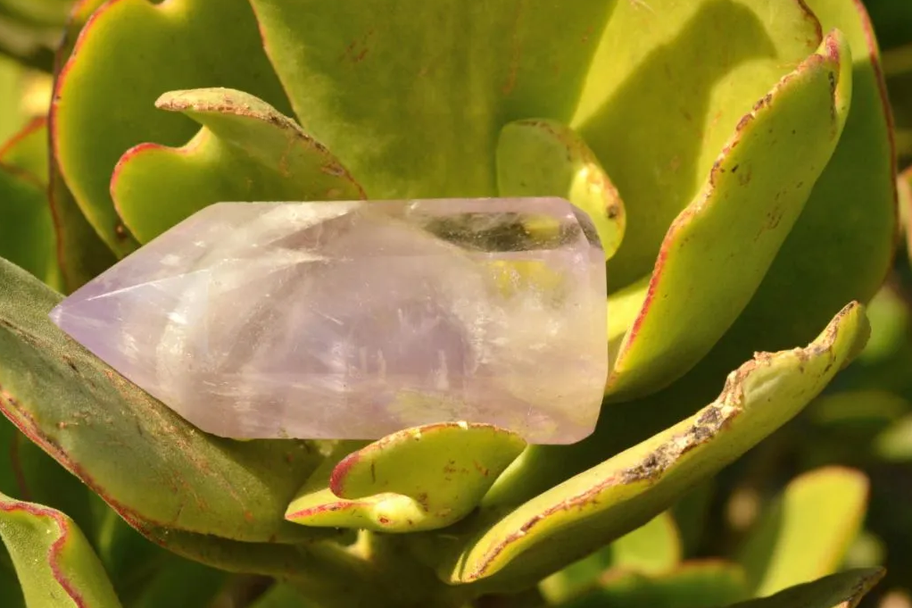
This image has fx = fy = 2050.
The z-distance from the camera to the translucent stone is 0.245 m.
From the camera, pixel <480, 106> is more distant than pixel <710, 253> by 0.038 m.
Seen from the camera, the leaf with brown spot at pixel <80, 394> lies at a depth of 0.231 m.
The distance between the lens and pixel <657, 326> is 0.241 m.
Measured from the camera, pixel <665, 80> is 0.267 m away.
